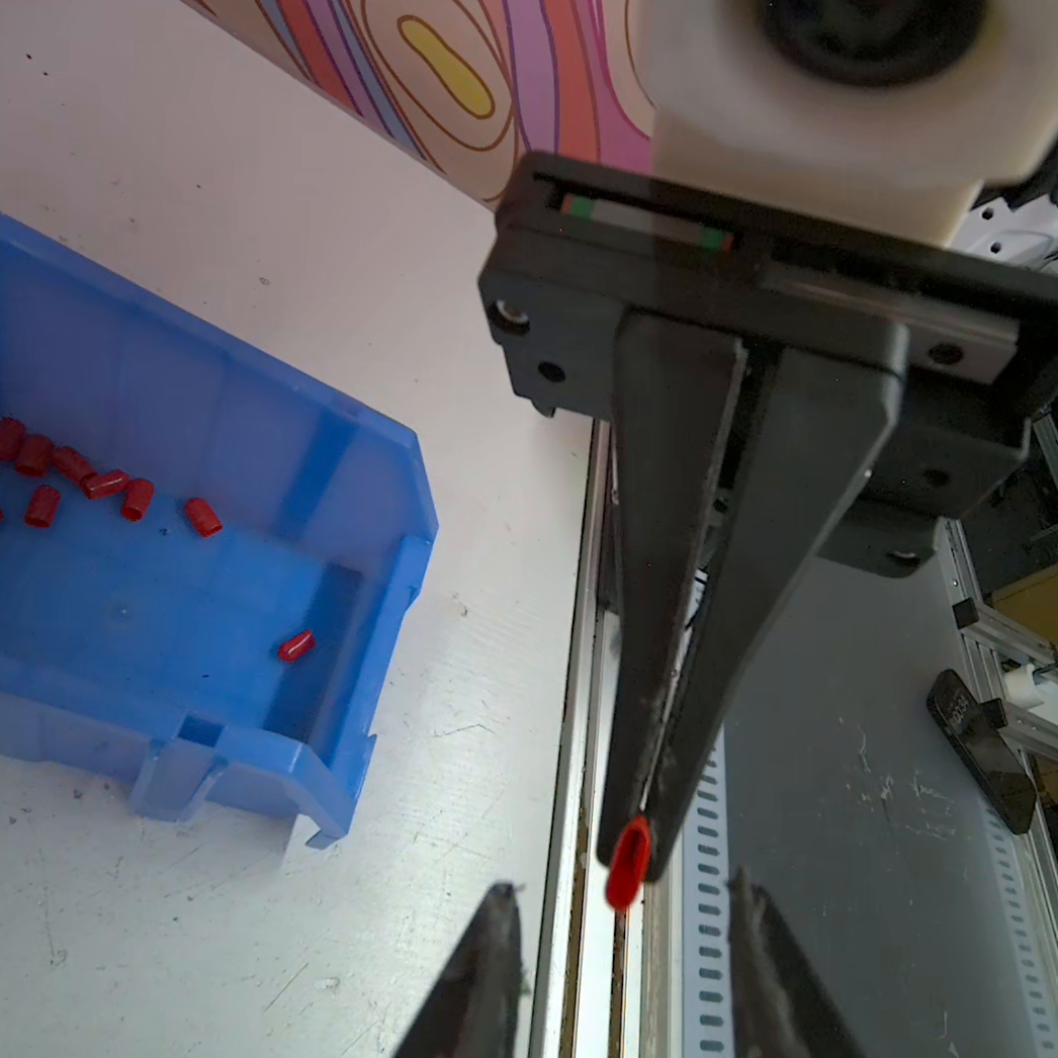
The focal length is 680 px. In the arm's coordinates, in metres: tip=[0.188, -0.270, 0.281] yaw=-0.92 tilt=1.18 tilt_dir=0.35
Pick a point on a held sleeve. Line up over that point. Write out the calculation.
Held sleeve: pixel (627, 870)
Going straight down, the gripper lands at: (238, 1010)
Gap right in the picture: about 0.005 m
Gap up in the picture: about 0.008 m
Picture right, in the arm's axes = (cos(yaw), sin(yaw)) = (cos(-0.92), sin(-0.92)) = (0.606, -0.796)
Picture up, in the arm's axes = (-sin(yaw), cos(yaw)) = (0.796, 0.606)
Move = gap right * picture right + gap up * picture up = 0.005 * (0.606, -0.796) + 0.008 * (0.796, 0.606) = (0.009, 0.001) m
New position = tip + move = (0.188, -0.270) + (0.009, 0.001) = (0.197, -0.269) m
Length of the move = sqrt(0.009^2 + 0.001^2) = 0.009 m
Lined up before moving (within 0.02 m)? 0.009 < 0.02, so yes
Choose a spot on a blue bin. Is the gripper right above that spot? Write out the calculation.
Blue bin: pixel (70, 613)
Going straight down, the gripper lands at: (238, 1010)
Gap right in the picture: about -0.109 m
Gap up in the picture: about 0.134 m
Picture right, in the arm's axes = (cos(yaw), sin(yaw)) = (cos(-0.92), sin(-0.92)) = (0.606, -0.796)
Picture up, in the arm's axes = (-sin(yaw), cos(yaw)) = (0.796, 0.606)
Move = gap right * picture right + gap up * picture up = -0.109 * (0.606, -0.796) + 0.134 * (0.796, 0.606) = (0.041, 0.168) m
New position = tip + move = (0.188, -0.270) + (0.041, 0.168) = (0.229, -0.102) m
Length of the move = sqrt(0.041^2 + 0.168^2) = 0.173 m
Lined up (within 0.02 m)? 0.173 >= 0.02, so no
